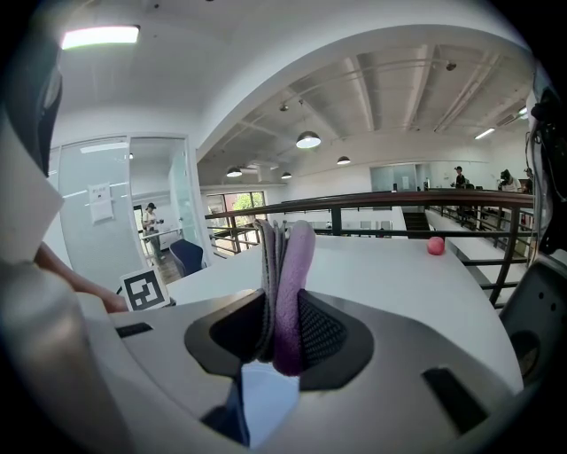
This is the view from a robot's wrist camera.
Operator: Quick sanity check: the folded purple cloth near (288, 265) more than 15 centimeters out from the camera?
Robot: no
Operator: What's the range from the camera to point (213, 191)?
Robot: approx. 508 centimeters
Operator: Which of point (384, 216) or point (297, 326) is the shorter distance from the camera?
Robot: point (297, 326)
